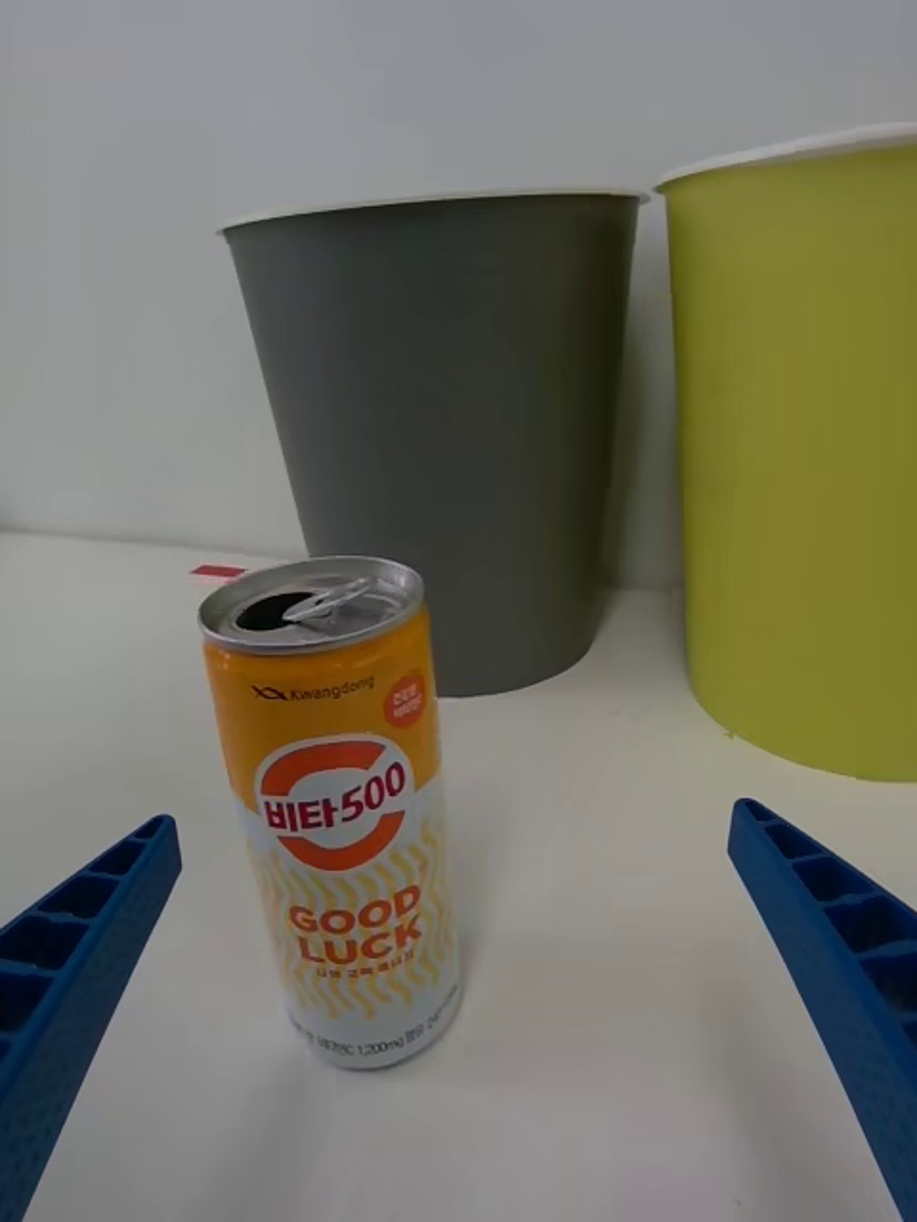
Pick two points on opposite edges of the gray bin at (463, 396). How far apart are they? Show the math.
Physical span: about 22.4 cm
Edge pixels: (430, 202), (464, 693)
Apparent span = sqrt((464 - 430)^2 + (693 - 202)^2) = 492 px
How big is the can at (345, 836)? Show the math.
Physical span: about 13.8 cm
Edge pixels: (305, 562), (380, 1066)
Apparent span = sqrt((380 - 305)^2 + (1066 - 562)^2) = 510 px
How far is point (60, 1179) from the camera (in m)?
0.18
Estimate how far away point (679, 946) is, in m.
0.24
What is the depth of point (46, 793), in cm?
33.6
